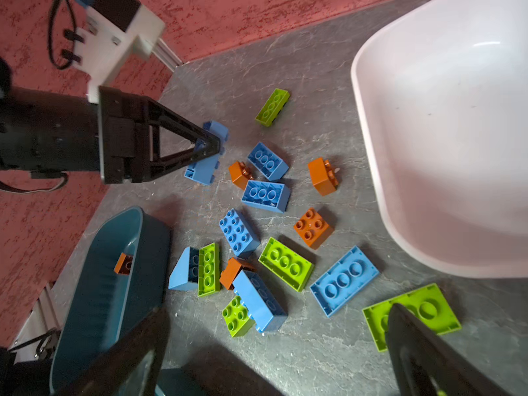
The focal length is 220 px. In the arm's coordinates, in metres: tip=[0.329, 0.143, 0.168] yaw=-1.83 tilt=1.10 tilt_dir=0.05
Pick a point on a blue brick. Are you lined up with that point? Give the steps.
Blue brick: pixel (354, 271)
Where the gripper would land if lowered vertically: (356, 326)
Error right in the picture: about 0.009 m
Error up in the picture: about 0.045 m
Picture right, in the arm's axes = (cos(yaw), sin(yaw)) = (cos(-1.83), sin(-1.83)) = (-0.256, -0.967)
Picture up, in the arm's axes = (-sin(yaw), cos(yaw)) = (0.967, -0.256)
Move = error right * picture right + error up * picture up = 0.009 * (-0.256, -0.967) + 0.045 * (0.967, -0.256) = (0.041, -0.020) m
New position = tip + move = (0.329, 0.143) + (0.041, -0.020) = (0.370, 0.123) m
Length of the move = sqrt(0.041^2 + (-0.020)^2) = 0.046 m
Lined up (within 0.02 m)? 0.046 >= 0.02, so no
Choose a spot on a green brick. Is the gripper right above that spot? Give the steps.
Green brick: pixel (290, 267)
Where the gripper would land if lowered vertically: (356, 326)
Error right in the picture: about -0.060 m
Error up in the picture: about 0.057 m
Picture right, in the arm's axes = (cos(yaw), sin(yaw)) = (cos(-1.83), sin(-1.83)) = (-0.256, -0.967)
Picture up, in the arm's axes = (-sin(yaw), cos(yaw)) = (0.967, -0.256)
Move = error right * picture right + error up * picture up = -0.060 * (-0.256, -0.967) + 0.057 * (0.967, -0.256) = (0.070, 0.043) m
New position = tip + move = (0.329, 0.143) + (0.070, 0.043) = (0.399, 0.186) m
Length of the move = sqrt(0.070^2 + 0.043^2) = 0.082 m
Lined up (within 0.02 m)? 0.082 >= 0.02, so no
